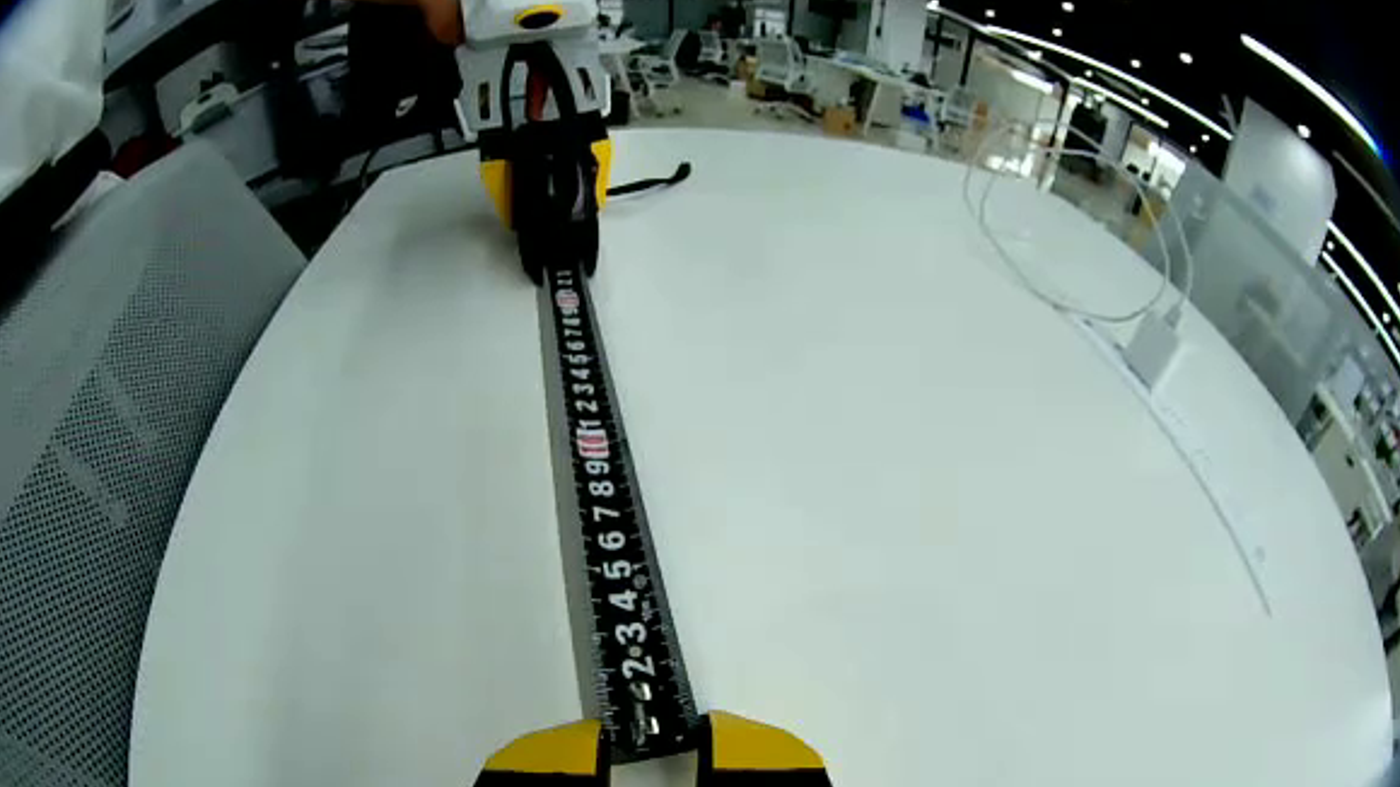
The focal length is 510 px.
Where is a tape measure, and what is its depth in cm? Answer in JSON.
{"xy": [626, 633], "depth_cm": 13.3}
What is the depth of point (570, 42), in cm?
24.5
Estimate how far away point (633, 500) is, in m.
0.17
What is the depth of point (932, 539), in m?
0.17
